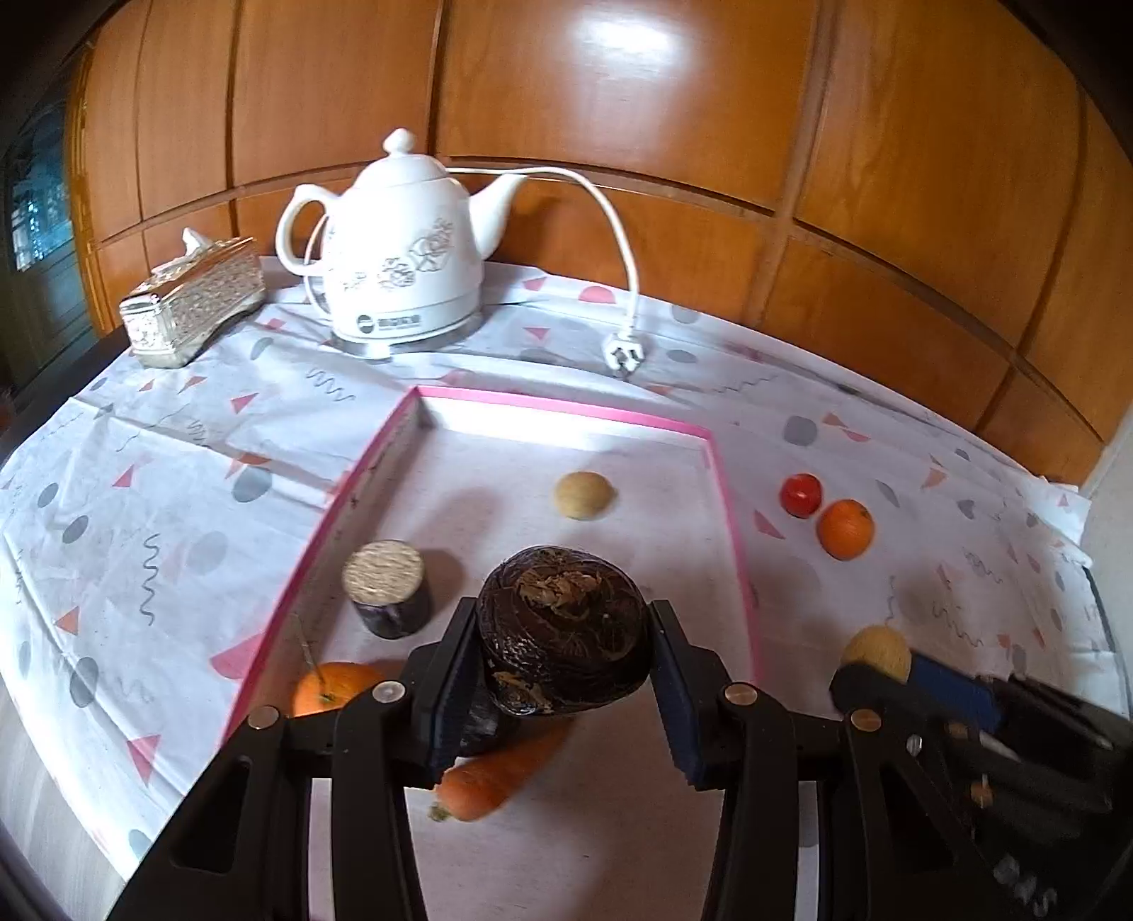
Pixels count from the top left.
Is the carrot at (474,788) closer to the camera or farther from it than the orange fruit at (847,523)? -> Closer.
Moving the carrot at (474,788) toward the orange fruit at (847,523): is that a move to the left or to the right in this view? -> Right.
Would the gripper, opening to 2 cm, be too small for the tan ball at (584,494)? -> Yes.
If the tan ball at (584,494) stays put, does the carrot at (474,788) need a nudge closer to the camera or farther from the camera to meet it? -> Farther.
